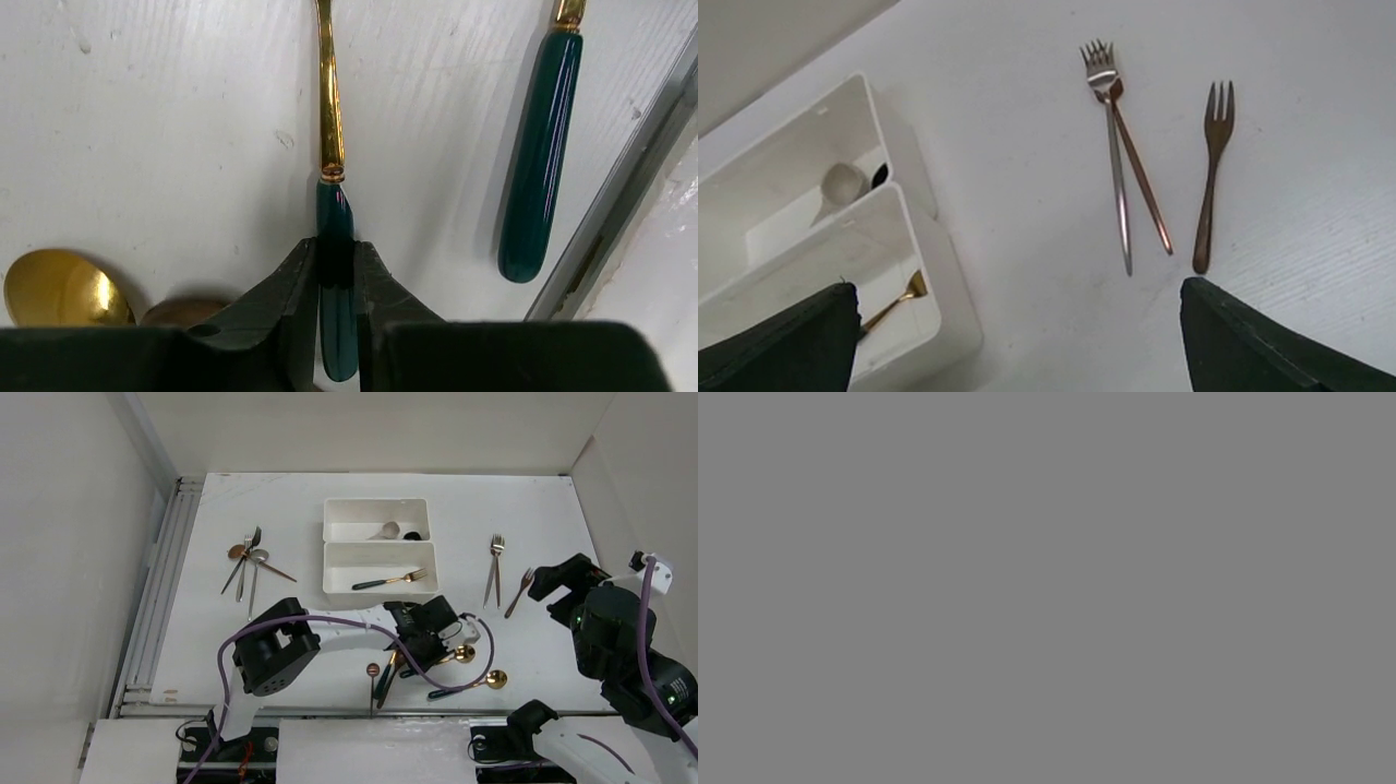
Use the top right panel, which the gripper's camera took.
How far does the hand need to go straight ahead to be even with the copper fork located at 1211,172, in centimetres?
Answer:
25.5 centimetres
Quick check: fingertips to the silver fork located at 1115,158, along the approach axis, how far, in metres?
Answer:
0.295 metres
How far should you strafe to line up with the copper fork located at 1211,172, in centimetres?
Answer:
right: 14.4 centimetres
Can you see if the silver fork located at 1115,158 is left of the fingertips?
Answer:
no
